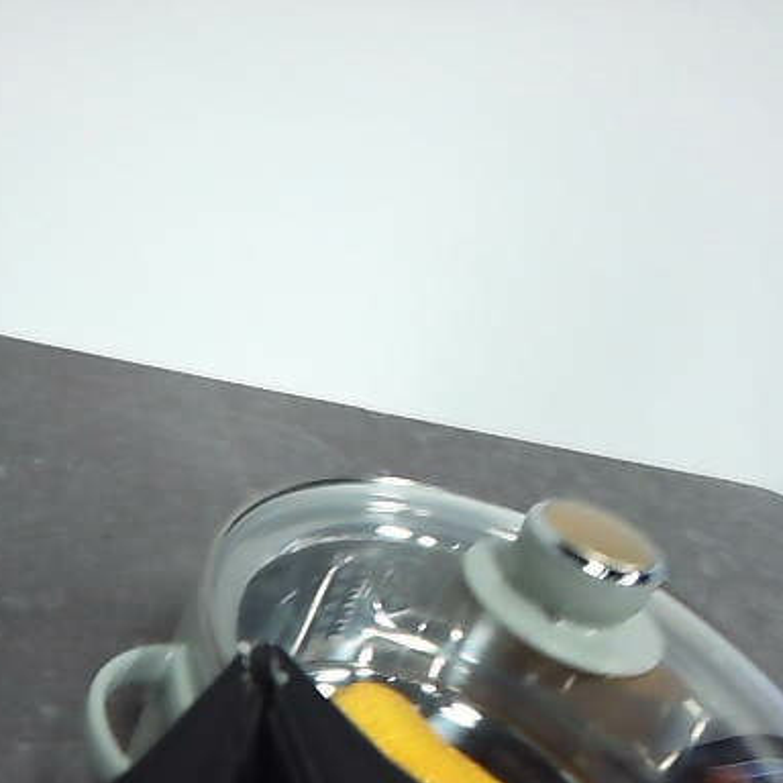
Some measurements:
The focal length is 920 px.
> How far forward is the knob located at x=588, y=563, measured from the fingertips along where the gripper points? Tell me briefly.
Roughly 5.7 in.
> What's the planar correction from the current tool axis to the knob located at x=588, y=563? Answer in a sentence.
It's 4.0 in to the right and 1.9 in down.
